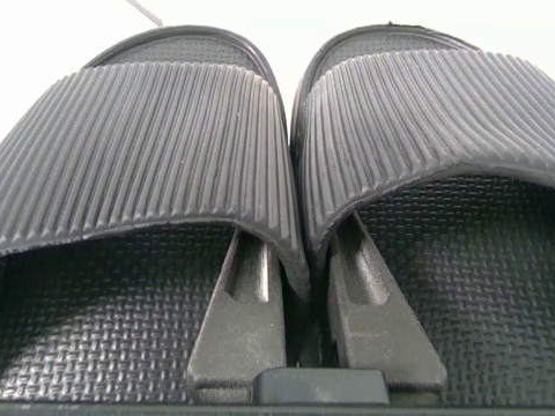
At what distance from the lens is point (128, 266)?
0.110 m

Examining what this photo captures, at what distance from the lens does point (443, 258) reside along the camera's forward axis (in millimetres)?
107

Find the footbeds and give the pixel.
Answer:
(97, 301)

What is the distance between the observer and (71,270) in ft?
0.362

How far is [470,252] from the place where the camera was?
0.359 feet

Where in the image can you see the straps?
(456,127)

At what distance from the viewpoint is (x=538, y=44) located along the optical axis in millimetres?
327
